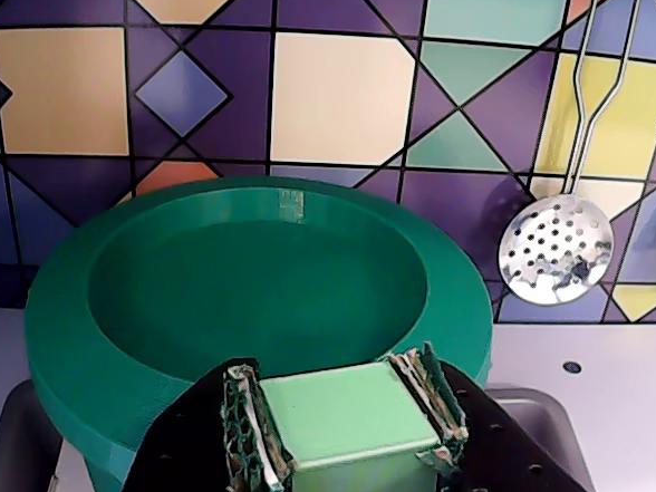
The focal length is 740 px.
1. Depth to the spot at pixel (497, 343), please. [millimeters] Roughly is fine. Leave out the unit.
376
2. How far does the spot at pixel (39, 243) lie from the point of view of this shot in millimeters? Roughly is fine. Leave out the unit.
337
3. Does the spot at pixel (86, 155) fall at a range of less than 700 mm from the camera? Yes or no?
Yes
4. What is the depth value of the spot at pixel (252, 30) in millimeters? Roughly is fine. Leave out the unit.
287
